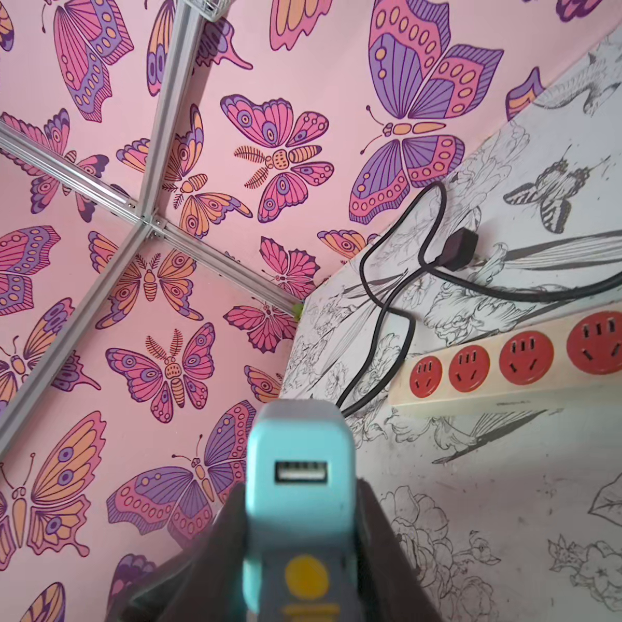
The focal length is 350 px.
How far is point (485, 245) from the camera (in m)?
0.368
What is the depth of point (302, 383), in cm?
61.2
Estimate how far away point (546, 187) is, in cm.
33.2
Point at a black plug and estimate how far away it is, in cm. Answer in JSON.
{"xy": [458, 255], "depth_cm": 34.1}
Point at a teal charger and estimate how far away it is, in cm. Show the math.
Pixel: (302, 450)
Endpoints: (245, 506), (355, 506)
Apparent size = 355 - 245 = 110 px
Actual size ≈ 2.5 cm
Distance from the camera = focal length × actual size / apparent size = 350 × 2.5 / 110 = 8.0 cm
